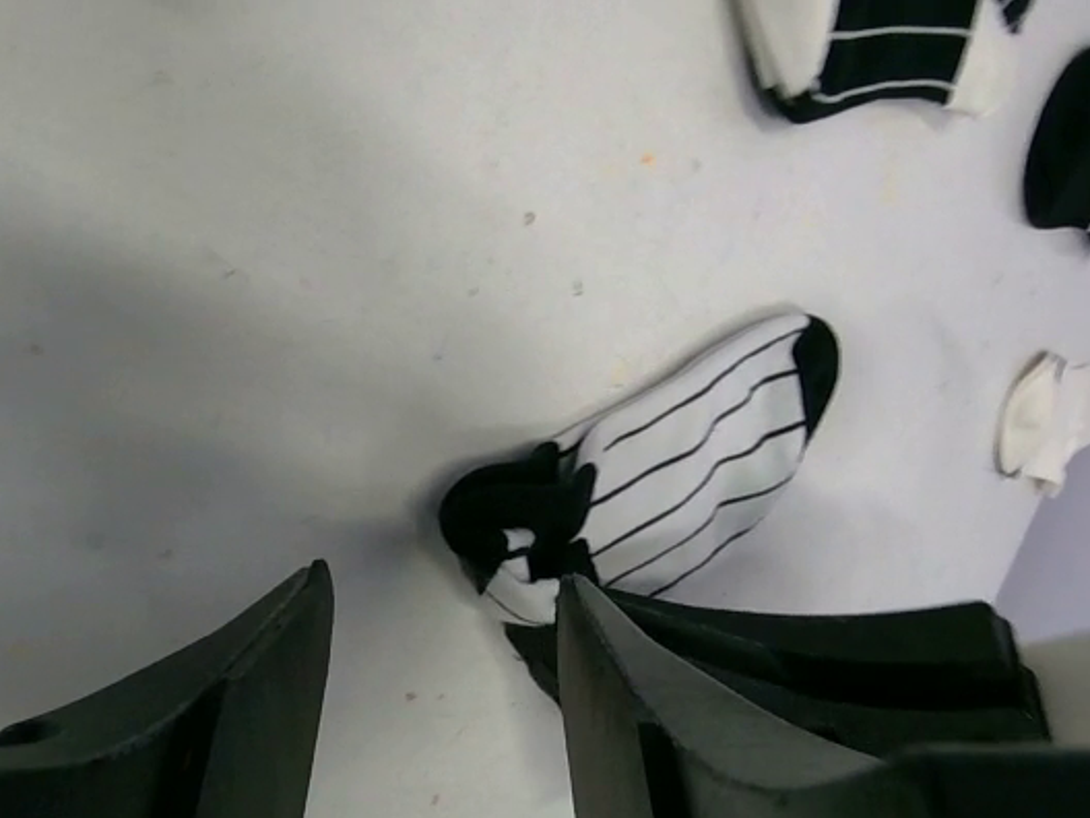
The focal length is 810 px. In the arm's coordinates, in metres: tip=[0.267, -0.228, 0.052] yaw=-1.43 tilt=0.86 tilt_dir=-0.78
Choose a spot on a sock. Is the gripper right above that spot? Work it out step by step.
Sock: at (1082, 168)
Where the gripper would land: (316, 514)
Error right in the image ≈ 0.428 m
Error up in the image ≈ 0.071 m
Image right, in the arm's axes = (cos(yaw), sin(yaw)) = (cos(-1.43), sin(-1.43)) = (0.140, -0.990)
Image up, in the arm's axes = (-sin(yaw), cos(yaw)) = (0.990, 0.140)
Move = error right · image right + error up · image up = 0.428 · (0.140, -0.990) + 0.071 · (0.990, 0.140) = (0.130, -0.414) m
Goal = tip + move = (0.267, -0.228) + (0.130, -0.414) = (0.397, -0.642) m
Distance to move = √(0.130² + (-0.414)²) = 0.434 m
Lined up (within 0.02 m)? 0.434 ≥ 0.02, so no
